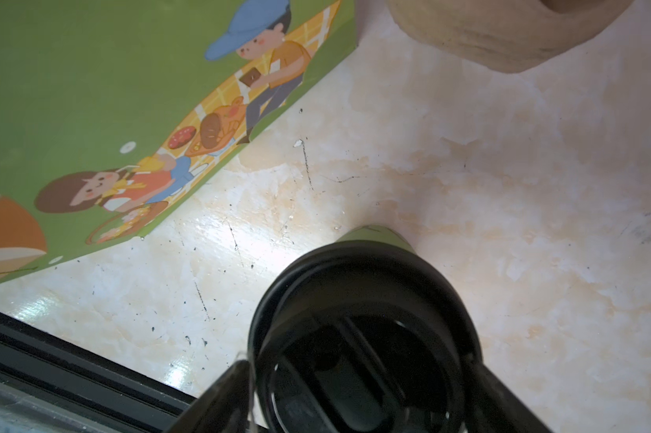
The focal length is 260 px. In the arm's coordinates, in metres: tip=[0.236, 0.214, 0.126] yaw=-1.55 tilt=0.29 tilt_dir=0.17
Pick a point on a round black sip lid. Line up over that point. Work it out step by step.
Round black sip lid: pixel (402, 337)
Going straight down, the gripper lands at: (351, 370)
Offset right in the image ≈ 0.016 m
Offset up in the image ≈ 0.019 m
Image right, in the arm's axes = (cos(yaw), sin(yaw)) = (cos(-1.55), sin(-1.55)) = (0.021, -1.000)
Image up, in the arm's axes = (-sin(yaw), cos(yaw)) = (1.000, 0.021)
Move = offset right × image right + offset up × image up = 0.016 × (0.021, -1.000) + 0.019 × (1.000, 0.021) = (0.019, -0.016) m
New position = tip + move = (0.236, 0.214) + (0.019, -0.016) = (0.255, 0.198) m
Length of the move = √(0.019² + (-0.016)²) = 0.025 m
Already lined up (within 0.02 m)? 0.025 ≥ 0.02, so no
